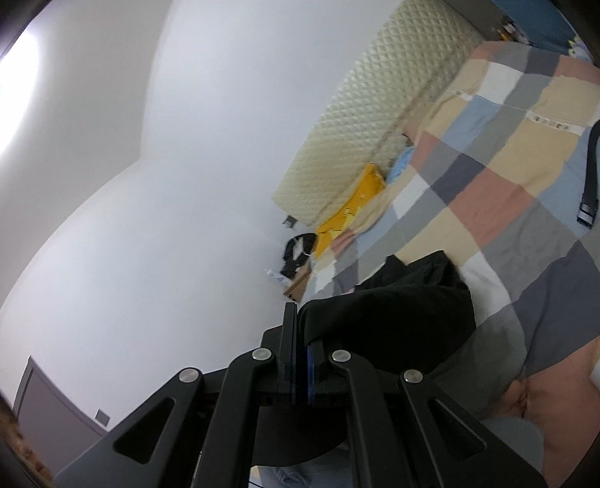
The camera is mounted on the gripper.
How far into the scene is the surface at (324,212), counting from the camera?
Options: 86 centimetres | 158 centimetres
158 centimetres

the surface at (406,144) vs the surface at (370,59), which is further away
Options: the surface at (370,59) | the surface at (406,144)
the surface at (406,144)

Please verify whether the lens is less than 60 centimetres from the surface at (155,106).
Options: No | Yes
No

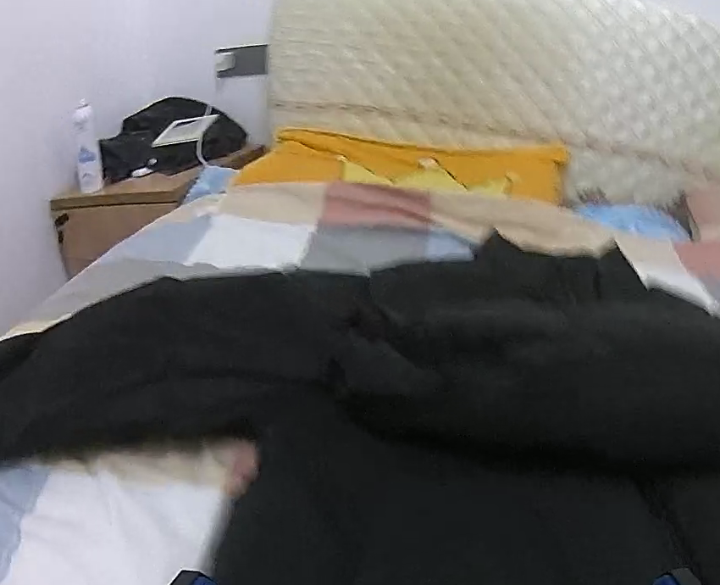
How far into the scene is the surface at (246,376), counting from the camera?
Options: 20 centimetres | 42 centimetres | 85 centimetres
42 centimetres

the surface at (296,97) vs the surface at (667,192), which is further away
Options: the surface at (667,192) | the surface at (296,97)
the surface at (296,97)

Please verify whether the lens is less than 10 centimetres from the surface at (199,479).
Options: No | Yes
No

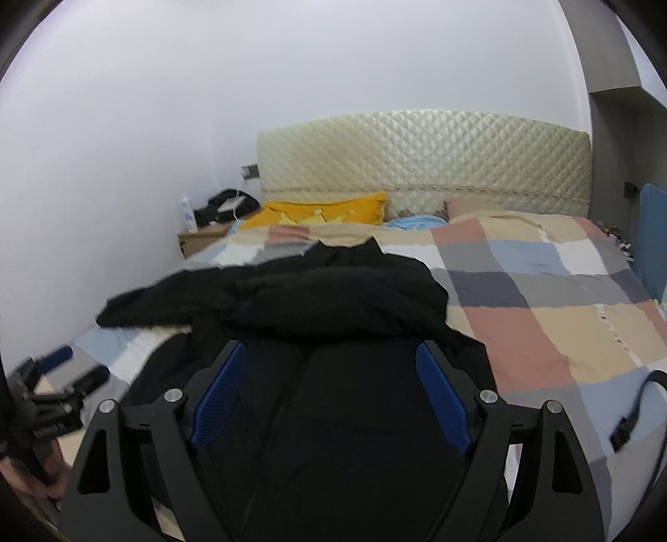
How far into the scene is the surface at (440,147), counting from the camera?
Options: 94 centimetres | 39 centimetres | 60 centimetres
94 centimetres

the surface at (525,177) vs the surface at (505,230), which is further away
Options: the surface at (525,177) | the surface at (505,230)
the surface at (525,177)

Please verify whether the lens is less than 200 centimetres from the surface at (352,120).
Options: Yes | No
Yes

